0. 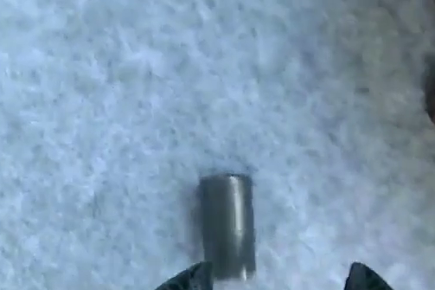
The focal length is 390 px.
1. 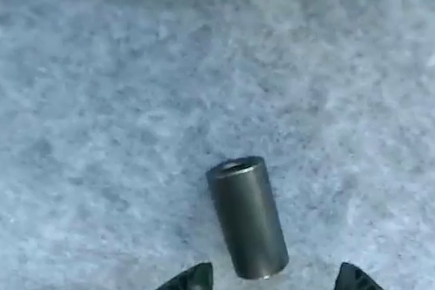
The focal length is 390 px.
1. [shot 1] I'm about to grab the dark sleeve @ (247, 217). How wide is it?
1.8 centimeters.
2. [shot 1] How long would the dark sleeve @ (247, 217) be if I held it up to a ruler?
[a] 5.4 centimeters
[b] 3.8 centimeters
b
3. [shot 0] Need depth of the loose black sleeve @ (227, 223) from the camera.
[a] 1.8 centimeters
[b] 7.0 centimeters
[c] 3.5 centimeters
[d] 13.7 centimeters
d
